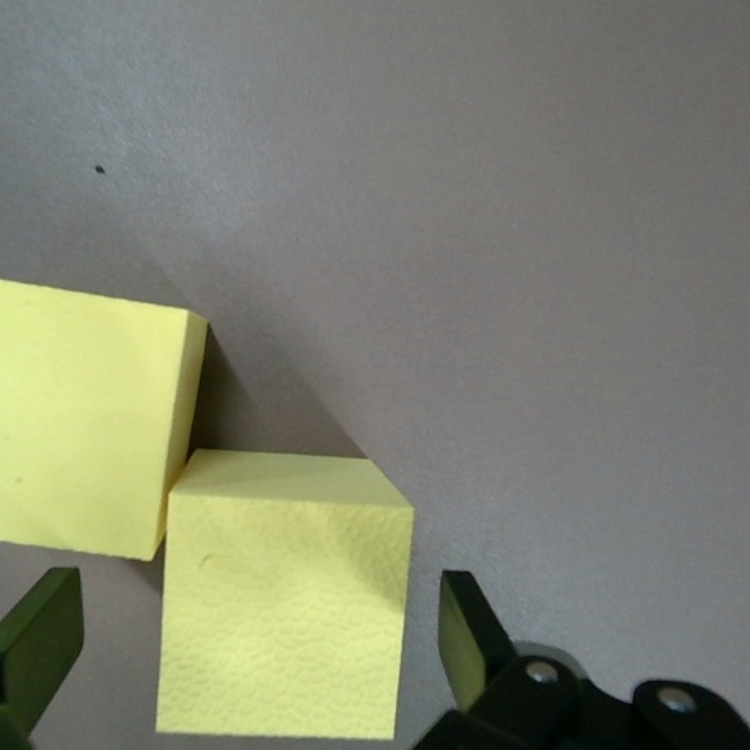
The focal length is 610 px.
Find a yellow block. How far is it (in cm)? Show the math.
Location: (58, 395)
Edges: (33, 542), (71, 291)
Size in the image = √((71 - 33)² + (542 - 291)²) = 254 px
Actual size ≈ 6.1 cm
Distance from the camera = focal length · actual size / size in the image = 610 · 6.1 / 254 = 14.6 cm
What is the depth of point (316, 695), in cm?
15.2
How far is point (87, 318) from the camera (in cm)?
14.4
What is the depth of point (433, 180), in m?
0.209
